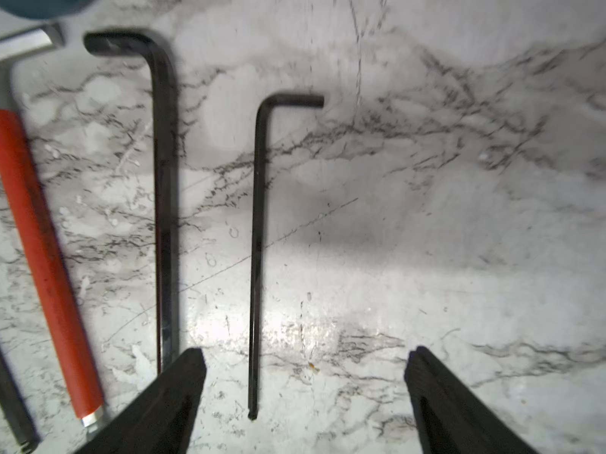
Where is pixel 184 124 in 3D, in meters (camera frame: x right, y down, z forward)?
(-0.068, -0.055, 0.148)

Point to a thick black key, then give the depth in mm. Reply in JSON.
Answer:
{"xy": [166, 197], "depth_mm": 145}

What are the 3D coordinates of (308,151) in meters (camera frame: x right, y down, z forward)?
(0.003, -0.040, 0.145)

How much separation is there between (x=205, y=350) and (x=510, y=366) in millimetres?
186

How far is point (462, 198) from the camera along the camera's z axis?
0.142m

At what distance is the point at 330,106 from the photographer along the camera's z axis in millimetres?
141

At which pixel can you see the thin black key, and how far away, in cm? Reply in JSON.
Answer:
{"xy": [257, 256], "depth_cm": 15.3}

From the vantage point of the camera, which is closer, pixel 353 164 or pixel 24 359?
pixel 353 164

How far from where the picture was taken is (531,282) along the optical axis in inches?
5.67

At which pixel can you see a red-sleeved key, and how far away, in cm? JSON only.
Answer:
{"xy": [34, 256], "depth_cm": 15.4}

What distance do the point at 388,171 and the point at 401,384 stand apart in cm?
12.2

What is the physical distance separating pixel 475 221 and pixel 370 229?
5.9 centimetres

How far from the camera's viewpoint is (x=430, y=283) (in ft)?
0.487

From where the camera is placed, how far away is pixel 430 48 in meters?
0.134

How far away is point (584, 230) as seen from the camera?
0.455 feet

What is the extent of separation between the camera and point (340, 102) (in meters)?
0.140

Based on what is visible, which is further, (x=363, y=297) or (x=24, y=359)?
(x=24, y=359)

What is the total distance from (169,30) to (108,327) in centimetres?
17.3

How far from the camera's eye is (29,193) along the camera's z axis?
0.152 metres
